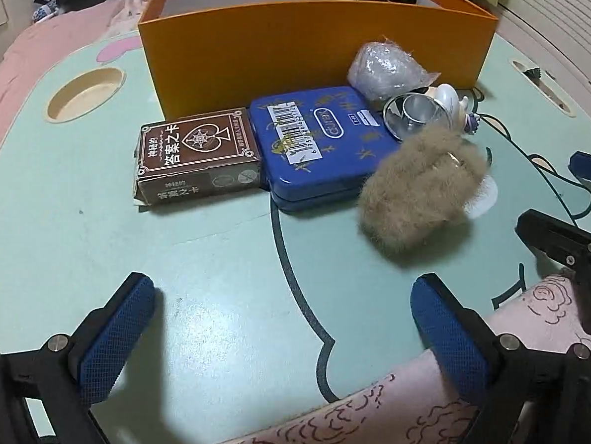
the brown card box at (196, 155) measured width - 2.2 inches.
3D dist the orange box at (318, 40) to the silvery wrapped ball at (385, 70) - 1.6 inches.
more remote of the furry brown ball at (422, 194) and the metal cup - The metal cup.
